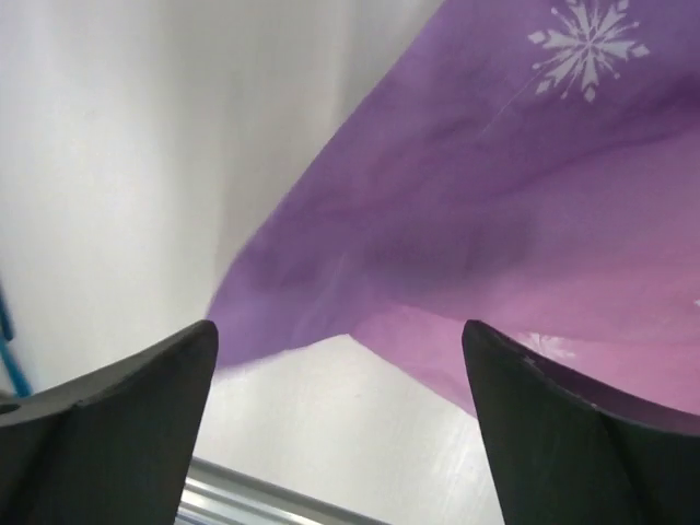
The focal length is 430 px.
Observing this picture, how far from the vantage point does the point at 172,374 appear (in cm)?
10.7

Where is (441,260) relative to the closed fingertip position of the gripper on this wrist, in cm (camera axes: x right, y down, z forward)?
(5.2, -2.3, 7.9)

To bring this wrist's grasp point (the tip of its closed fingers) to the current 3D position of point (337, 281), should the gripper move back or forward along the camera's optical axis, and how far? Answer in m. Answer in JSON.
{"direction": "forward", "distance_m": 0.101}

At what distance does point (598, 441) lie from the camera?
69 millimetres

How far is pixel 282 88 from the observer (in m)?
0.210

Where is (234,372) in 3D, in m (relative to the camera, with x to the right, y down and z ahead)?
(-0.083, 0.077, 0.309)

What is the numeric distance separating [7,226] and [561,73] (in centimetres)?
35.6

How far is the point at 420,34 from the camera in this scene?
186 mm

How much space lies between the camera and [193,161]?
0.240m

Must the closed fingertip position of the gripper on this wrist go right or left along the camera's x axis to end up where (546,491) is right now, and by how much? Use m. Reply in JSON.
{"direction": "right", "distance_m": 0.044}

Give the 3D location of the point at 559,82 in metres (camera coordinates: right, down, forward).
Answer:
(0.089, -0.078, 0.181)

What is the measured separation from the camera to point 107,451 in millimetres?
78

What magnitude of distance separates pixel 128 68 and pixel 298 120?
0.097 meters

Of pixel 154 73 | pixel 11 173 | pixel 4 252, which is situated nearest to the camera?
pixel 154 73

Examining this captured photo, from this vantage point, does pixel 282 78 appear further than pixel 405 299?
No

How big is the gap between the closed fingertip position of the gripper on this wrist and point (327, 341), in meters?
0.130

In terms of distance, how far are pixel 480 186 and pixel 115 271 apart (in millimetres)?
244

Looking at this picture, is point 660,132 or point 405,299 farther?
point 405,299

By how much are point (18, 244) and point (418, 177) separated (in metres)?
0.288

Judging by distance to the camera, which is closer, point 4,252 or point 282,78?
point 282,78

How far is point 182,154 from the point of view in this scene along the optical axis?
0.240 m

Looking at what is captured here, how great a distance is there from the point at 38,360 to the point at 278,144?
302 mm

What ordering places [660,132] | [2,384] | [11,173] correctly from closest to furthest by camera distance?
1. [660,132]
2. [11,173]
3. [2,384]

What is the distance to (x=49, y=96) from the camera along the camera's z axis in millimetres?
243

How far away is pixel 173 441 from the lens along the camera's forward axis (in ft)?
0.356

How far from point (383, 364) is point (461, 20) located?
7.58 inches

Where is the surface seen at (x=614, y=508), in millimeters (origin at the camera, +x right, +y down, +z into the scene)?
(42, 39, 68)
